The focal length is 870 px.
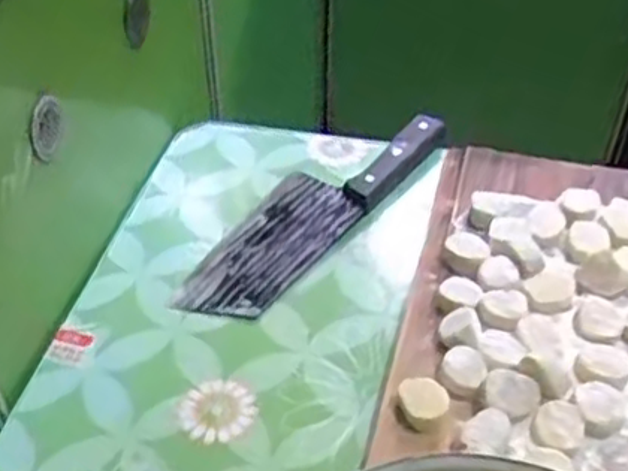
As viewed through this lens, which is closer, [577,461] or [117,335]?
[577,461]

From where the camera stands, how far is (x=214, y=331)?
607 mm

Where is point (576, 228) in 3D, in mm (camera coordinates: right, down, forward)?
(189, -5, 638)

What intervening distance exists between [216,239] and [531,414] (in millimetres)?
282

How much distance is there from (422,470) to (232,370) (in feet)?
0.662

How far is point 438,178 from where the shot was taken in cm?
75.1

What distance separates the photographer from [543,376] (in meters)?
0.530

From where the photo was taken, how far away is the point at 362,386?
57.0 centimetres

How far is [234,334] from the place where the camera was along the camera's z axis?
1.987 feet

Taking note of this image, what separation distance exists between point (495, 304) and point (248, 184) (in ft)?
0.839

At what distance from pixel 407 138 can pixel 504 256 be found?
0.555 ft

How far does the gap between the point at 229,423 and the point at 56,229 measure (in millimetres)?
459

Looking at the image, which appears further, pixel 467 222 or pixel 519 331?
pixel 467 222

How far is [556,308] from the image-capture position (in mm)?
588

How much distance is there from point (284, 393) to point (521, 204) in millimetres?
245

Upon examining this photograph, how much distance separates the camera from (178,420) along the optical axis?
1.801 feet

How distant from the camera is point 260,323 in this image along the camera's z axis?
2.011 ft

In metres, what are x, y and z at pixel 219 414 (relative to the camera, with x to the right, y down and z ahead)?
(-0.061, 0.116, 0.551)

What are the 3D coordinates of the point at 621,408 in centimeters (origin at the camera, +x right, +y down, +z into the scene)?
(18.4, 10.4, 51.9)

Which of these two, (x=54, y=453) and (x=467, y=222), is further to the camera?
(x=467, y=222)

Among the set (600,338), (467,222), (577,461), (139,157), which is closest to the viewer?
(577,461)

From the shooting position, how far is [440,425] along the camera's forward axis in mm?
518

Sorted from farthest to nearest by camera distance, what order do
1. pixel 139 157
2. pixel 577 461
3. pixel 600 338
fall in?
pixel 139 157, pixel 600 338, pixel 577 461
